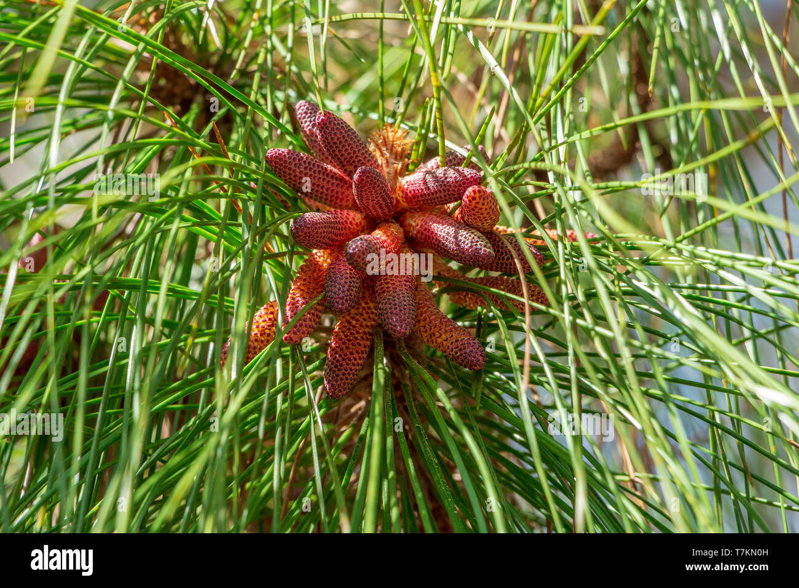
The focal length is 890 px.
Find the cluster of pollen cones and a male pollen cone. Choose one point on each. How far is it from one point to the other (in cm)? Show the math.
Cluster of pollen cones: pixel (385, 232), depth ≈ 23.1 cm
Male pollen cone: pixel (350, 345), depth ≈ 22.8 cm
Difference across the image ≈ 3.1 cm
Depth difference = 23.1 - 22.8 = 0.3 cm
Distance = √(difference across the image² + depth difference²) = √(3.1² + 0.3²) = 3.1 cm
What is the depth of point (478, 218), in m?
0.229
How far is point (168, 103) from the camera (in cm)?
32.0
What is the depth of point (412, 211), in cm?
24.2
